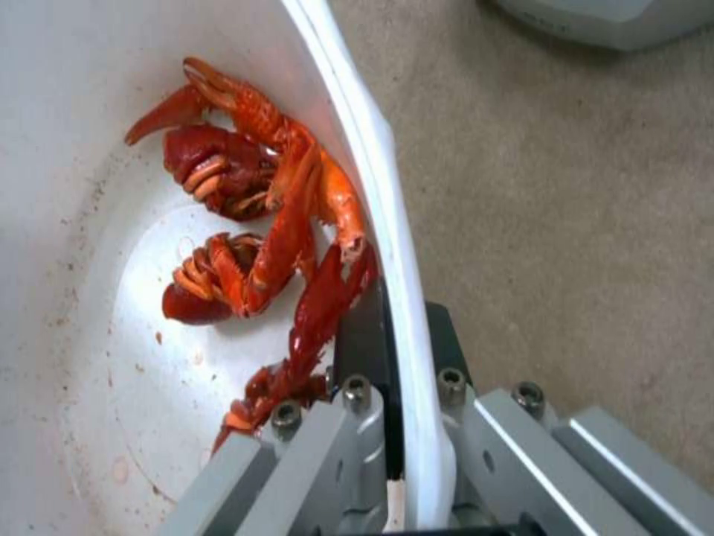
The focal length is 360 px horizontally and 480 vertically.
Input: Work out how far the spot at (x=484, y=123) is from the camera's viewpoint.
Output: 66.4 centimetres
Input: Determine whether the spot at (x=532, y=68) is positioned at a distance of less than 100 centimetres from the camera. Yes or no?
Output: Yes
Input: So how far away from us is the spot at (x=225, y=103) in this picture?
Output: 17.5 centimetres
